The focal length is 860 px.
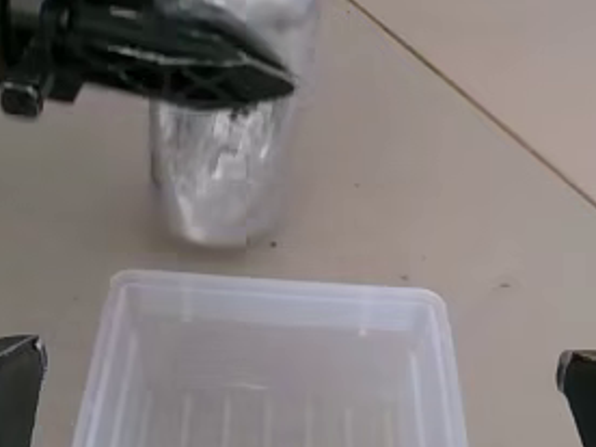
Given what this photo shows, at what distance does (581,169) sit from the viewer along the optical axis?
1.296 feet

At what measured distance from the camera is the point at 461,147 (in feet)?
1.30

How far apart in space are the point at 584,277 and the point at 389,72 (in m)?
0.15

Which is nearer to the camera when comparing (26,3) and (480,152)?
(26,3)

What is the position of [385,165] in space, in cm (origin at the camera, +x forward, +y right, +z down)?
(38.0, 3.8, -2.5)

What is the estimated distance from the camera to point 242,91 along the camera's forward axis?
26.7 centimetres

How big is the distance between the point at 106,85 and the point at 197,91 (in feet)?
0.09

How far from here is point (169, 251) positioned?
0.33m

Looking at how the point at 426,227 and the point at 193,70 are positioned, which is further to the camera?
the point at 426,227

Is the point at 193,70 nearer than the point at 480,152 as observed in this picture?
Yes

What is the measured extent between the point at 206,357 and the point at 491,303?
116mm

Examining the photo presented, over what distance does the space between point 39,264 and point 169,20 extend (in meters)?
0.11

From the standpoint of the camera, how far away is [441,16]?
0.48 metres

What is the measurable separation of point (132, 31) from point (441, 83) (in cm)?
21.6

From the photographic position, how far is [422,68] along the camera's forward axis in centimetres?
44.1

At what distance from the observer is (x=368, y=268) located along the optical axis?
33.4 cm

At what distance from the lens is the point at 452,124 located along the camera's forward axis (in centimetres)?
40.9

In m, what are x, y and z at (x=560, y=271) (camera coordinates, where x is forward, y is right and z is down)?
(0.345, 0.103, 0.019)

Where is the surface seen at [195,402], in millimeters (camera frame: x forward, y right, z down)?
(277, -34, 59)

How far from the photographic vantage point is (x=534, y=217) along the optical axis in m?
0.37

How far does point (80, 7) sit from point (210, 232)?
9.9 centimetres
